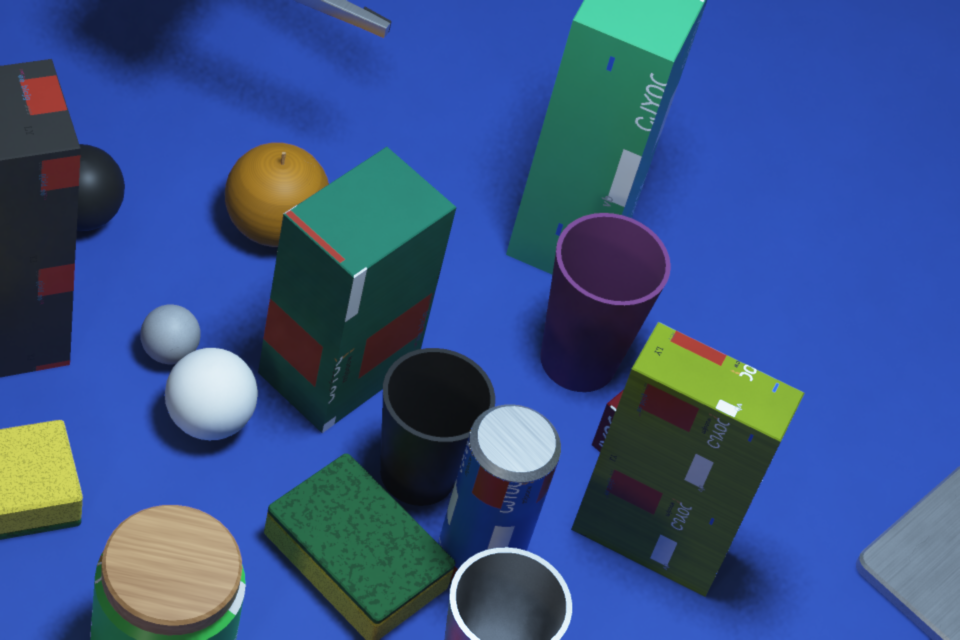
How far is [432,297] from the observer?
145.2cm

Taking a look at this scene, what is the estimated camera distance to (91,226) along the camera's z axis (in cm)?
150.7

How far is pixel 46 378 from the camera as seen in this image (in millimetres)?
1457

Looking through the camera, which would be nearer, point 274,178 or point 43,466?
point 43,466

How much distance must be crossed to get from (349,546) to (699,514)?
0.209 m

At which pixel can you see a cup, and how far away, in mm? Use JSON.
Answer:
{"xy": [434, 409], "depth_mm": 1448}

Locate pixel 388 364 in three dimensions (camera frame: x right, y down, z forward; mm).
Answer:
(-58, 28, 1472)

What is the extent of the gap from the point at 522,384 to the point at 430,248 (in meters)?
0.158

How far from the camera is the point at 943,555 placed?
58.13 inches

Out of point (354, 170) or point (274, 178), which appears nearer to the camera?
point (354, 170)

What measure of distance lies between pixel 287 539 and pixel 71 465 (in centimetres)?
13.6

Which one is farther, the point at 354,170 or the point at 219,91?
the point at 219,91

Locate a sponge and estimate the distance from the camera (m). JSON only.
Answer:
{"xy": [358, 547], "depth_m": 1.386}

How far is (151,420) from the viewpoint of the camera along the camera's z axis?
145.1 centimetres

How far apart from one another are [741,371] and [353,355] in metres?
0.243

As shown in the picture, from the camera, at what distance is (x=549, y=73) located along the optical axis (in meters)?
1.687

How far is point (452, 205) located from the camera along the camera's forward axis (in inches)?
54.45

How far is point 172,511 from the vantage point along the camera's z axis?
1305mm

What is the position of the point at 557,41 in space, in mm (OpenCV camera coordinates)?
(57, -204, 1708)
